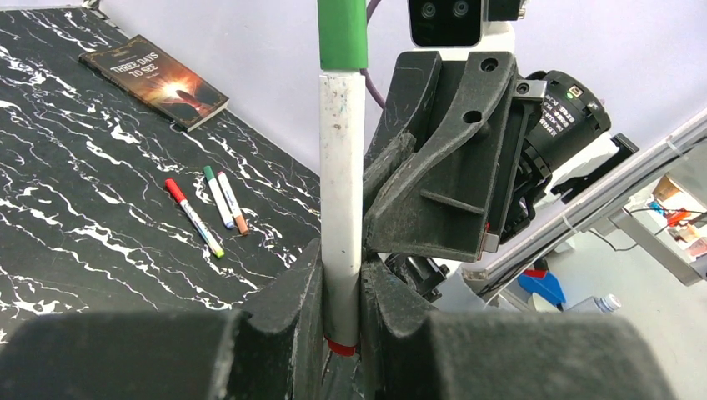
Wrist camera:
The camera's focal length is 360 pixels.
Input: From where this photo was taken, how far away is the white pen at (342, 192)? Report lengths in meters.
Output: Its depth is about 0.106 m.
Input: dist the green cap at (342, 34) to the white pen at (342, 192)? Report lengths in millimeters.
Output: Around 42 mm, point to point.
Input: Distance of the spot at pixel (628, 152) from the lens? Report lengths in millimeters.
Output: It's 411 mm away.
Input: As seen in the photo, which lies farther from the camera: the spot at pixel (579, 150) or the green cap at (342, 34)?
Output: The more distant is the spot at pixel (579, 150).
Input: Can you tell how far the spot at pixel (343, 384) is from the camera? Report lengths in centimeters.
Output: Roughly 46.6 cm.
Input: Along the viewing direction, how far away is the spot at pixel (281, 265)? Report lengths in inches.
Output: Approximately 21.6 in.
